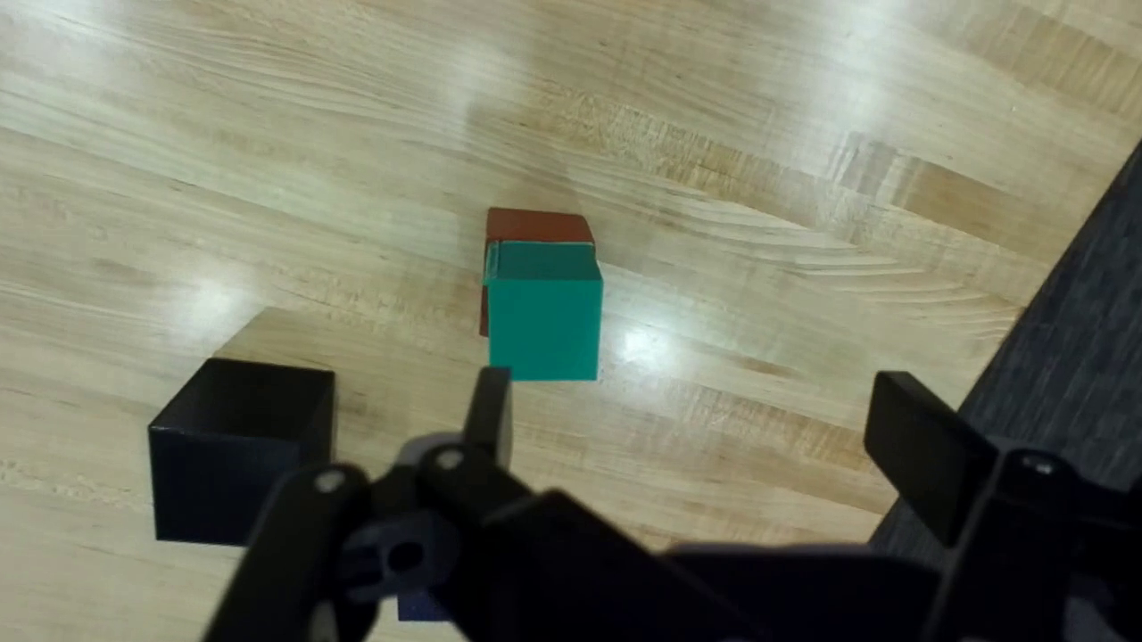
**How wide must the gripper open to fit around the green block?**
I'd estimate 4.2 centimetres.

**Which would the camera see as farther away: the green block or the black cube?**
The black cube.

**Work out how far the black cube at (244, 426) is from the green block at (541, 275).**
About 16.4 centimetres, straight-line.

